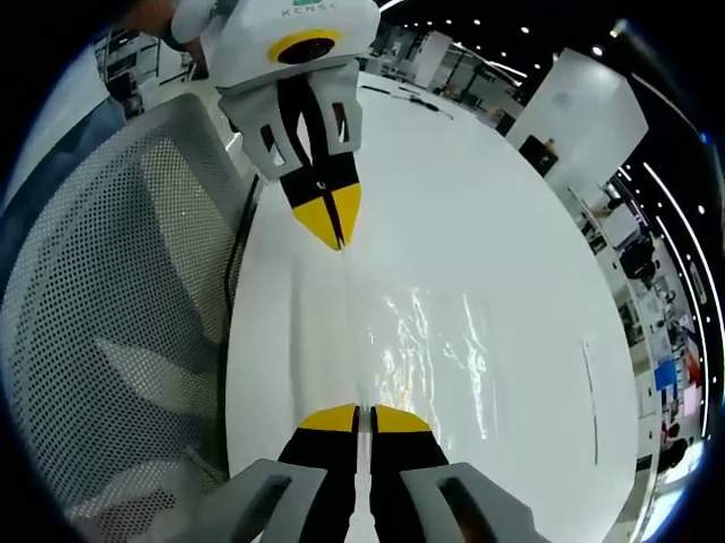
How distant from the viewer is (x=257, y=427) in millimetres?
146

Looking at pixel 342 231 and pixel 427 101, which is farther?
pixel 427 101

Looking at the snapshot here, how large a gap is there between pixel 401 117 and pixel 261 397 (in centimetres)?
75.3

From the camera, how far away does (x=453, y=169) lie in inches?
18.19

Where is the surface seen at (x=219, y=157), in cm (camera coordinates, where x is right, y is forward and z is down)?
(-13.7, 17.1, -12.5)

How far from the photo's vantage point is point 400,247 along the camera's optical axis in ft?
0.914

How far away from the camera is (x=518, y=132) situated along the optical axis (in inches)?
64.83

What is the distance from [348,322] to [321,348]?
0.115 feet

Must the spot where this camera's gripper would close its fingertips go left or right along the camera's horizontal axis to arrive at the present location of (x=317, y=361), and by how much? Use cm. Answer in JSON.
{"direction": "left", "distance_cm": 4.9}

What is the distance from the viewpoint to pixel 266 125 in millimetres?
104

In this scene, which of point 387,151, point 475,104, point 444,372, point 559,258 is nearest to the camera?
point 444,372

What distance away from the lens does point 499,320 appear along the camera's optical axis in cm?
27.2

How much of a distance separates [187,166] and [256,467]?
0.677 ft

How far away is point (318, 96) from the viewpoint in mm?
101

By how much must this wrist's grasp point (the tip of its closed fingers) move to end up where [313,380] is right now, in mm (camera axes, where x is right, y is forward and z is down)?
(-52, 51, 18)

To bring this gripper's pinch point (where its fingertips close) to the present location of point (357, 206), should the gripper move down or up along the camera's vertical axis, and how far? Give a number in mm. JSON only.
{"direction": "up", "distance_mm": 114}

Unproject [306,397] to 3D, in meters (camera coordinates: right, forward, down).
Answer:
(-0.045, 0.170, 0.085)

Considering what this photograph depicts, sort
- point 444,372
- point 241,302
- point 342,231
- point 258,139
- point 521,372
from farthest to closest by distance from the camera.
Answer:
point 521,372 > point 444,372 > point 241,302 > point 342,231 > point 258,139

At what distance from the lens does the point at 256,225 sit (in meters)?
0.234

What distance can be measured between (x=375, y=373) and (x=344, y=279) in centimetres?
9.4

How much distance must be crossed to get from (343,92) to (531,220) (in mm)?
600

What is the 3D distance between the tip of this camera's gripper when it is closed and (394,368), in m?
0.079

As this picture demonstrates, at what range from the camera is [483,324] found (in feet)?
0.853

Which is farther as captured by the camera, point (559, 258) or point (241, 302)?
point (559, 258)

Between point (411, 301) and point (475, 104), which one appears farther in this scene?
point (475, 104)

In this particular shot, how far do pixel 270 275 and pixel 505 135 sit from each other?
2.784m

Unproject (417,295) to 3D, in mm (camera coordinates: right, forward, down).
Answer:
(58, 251, 7)
